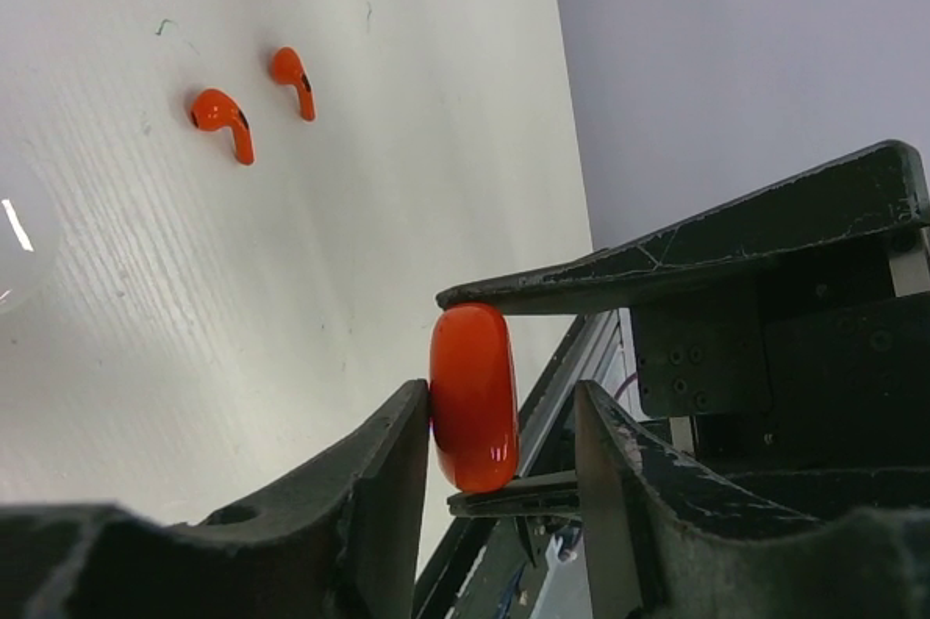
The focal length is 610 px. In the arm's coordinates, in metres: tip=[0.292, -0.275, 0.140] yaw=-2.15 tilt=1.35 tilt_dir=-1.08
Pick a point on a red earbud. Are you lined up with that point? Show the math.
Red earbud: at (213, 110)
Where the gripper would land if lowered vertically: (500, 386)
Offset right in the picture: about 0.011 m, ignoring height (the point only appears left of the landing spot because of the viewpoint)
Offset up in the picture: about 0.103 m
Picture right, in the arm's axes = (cos(yaw), sin(yaw)) = (cos(-2.15), sin(-2.15)) = (-0.547, -0.837)
Picture up, in the arm's axes = (-sin(yaw), cos(yaw)) = (0.837, -0.547)
Move = offset right * picture right + offset up * picture up = 0.011 * (-0.547, -0.837) + 0.103 * (0.837, -0.547) = (0.080, -0.066) m
New position = tip + move = (0.292, -0.275) + (0.080, -0.066) = (0.372, -0.341) m
Distance to move = sqrt(0.080^2 + (-0.066)^2) = 0.104 m
Lined up (within 0.02 m)? 0.104 >= 0.02, so no
